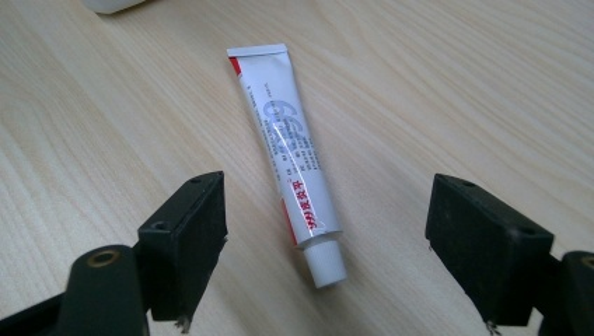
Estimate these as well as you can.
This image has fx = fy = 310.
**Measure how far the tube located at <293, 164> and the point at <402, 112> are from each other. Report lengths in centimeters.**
My estimate is 7.7 centimeters.

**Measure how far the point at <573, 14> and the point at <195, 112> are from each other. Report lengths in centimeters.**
My estimate is 26.3 centimeters.

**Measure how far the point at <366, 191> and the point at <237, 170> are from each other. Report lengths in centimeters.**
My estimate is 6.5 centimeters.

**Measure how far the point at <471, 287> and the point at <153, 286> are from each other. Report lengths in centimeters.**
My estimate is 7.8 centimeters.

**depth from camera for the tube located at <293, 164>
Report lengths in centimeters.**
Its depth is about 13.4 centimeters.

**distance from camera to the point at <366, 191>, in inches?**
The point at <366, 191> sits about 5.9 inches away.

